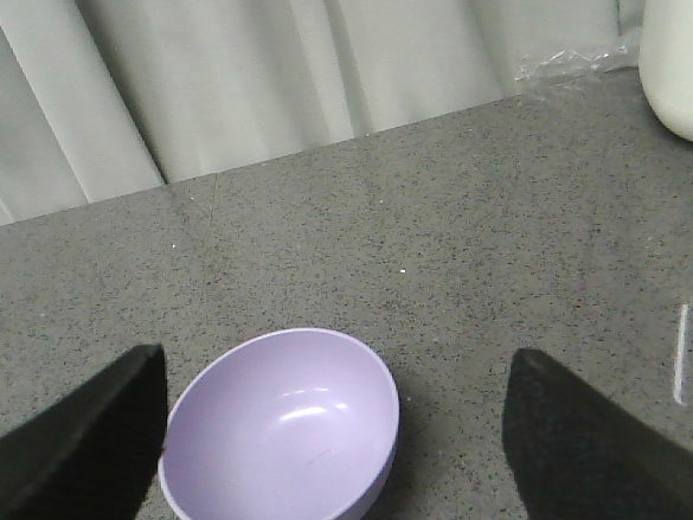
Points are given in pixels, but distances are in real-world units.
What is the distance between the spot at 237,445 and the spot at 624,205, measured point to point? 36.3 centimetres
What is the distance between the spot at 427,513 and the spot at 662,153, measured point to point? 40.0 centimetres
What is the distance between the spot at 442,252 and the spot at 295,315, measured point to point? 13.4 centimetres
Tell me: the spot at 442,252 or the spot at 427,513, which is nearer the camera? The spot at 427,513
